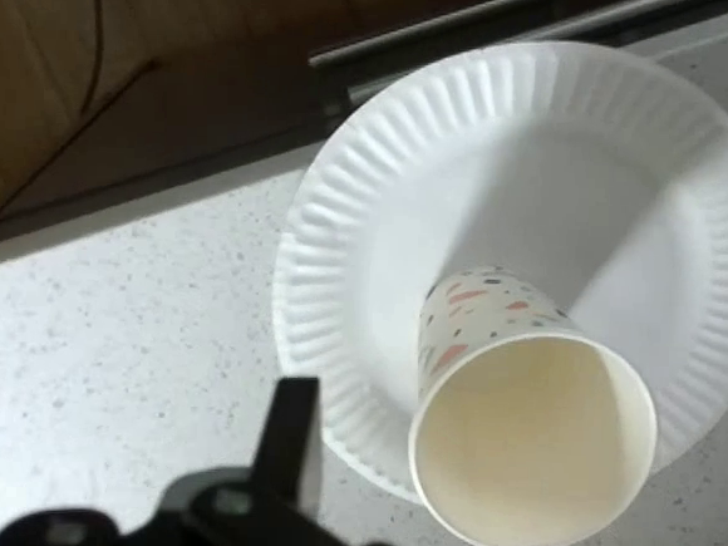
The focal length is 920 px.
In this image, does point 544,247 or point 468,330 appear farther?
point 544,247

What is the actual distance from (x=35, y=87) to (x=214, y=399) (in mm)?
989

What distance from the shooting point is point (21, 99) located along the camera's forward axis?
1.290m

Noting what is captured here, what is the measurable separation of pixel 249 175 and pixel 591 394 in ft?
0.573

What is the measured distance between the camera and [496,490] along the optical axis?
1.107ft

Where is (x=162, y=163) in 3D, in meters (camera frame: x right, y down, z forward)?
(-0.110, -0.060, 0.515)

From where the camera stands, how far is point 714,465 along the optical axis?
0.455 metres

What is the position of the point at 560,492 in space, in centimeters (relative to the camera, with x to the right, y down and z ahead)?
(7.2, 8.1, 33.3)

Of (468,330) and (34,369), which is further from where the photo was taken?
(34,369)

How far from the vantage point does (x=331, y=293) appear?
0.411 meters

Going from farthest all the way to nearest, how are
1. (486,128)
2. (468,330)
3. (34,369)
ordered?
(34,369), (486,128), (468,330)

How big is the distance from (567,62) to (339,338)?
15.4 centimetres

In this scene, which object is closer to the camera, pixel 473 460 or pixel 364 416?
pixel 473 460

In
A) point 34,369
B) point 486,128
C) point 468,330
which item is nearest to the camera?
point 468,330

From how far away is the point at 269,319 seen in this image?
1.362 feet

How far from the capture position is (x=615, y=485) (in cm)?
32.4

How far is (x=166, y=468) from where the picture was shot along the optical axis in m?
0.437

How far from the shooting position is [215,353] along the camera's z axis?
418mm

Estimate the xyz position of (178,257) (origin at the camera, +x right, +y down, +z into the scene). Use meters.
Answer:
(-0.080, -0.006, 0.402)

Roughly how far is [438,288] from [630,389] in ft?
0.369

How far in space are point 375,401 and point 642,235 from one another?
0.143 m

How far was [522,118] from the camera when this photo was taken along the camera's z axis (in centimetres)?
38.9

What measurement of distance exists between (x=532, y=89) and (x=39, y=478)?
0.287 meters
